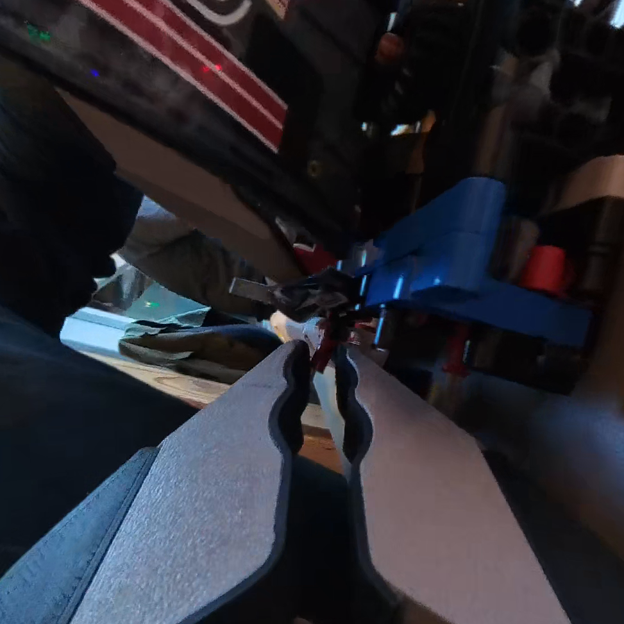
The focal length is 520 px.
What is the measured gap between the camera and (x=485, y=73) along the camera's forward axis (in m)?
0.09

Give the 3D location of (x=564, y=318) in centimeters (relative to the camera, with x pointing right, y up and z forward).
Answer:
(4.7, -0.2, 9.6)

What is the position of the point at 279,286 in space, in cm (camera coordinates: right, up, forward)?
(-0.9, 0.5, 15.1)

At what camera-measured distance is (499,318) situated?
0.09 m

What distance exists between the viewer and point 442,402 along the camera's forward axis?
158mm

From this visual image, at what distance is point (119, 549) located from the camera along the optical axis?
0.232ft

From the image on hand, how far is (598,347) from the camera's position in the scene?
10.7 centimetres

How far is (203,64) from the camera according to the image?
87 millimetres

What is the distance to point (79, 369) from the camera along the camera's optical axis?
0.27m

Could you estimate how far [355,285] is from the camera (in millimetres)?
124

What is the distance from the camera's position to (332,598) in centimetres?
18.4
